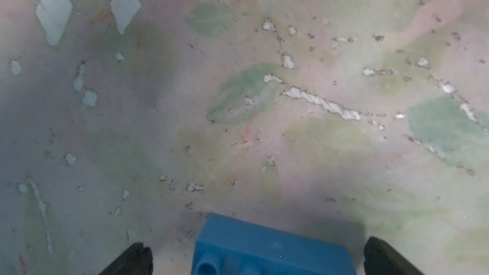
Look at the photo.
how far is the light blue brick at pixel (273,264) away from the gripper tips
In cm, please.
approximately 1.2 cm
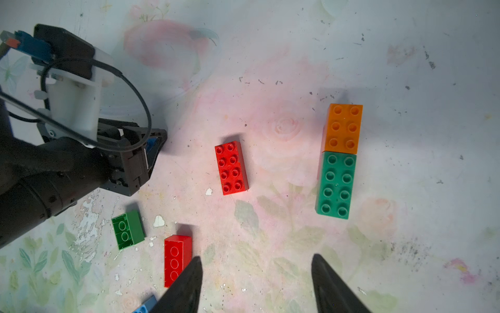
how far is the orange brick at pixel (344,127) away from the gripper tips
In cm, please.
approximately 15.8 cm
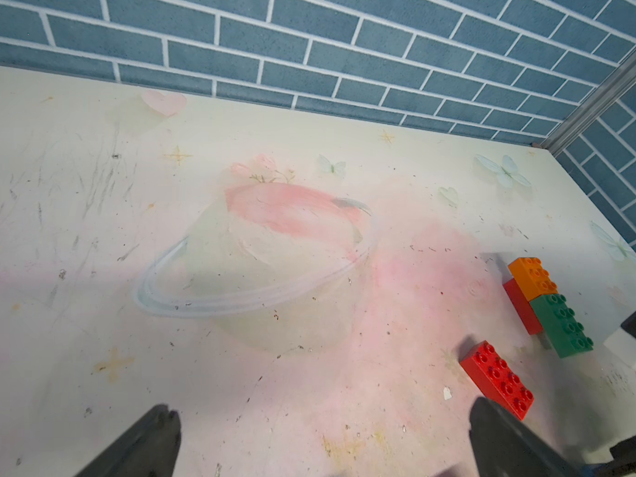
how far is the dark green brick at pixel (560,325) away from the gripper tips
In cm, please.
approximately 36.0 cm
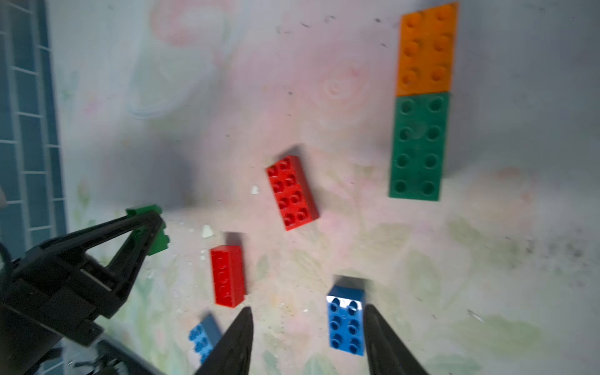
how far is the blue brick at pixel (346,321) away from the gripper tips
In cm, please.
approximately 11.5 cm
